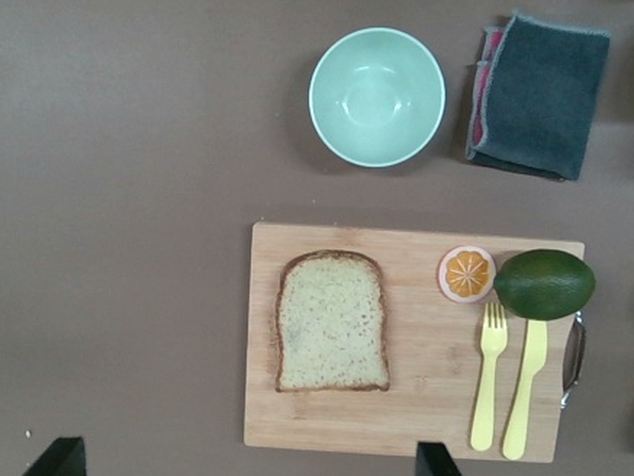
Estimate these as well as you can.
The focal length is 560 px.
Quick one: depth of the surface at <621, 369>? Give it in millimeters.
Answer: Approximately 594 millimeters
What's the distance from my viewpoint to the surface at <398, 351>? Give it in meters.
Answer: Approximately 0.577 meters
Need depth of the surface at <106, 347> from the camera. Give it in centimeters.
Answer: Approximately 58.4 centimeters
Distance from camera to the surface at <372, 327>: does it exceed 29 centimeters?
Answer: Yep
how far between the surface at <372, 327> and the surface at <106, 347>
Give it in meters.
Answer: Approximately 0.281 meters
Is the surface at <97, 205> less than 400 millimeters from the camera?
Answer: Nope
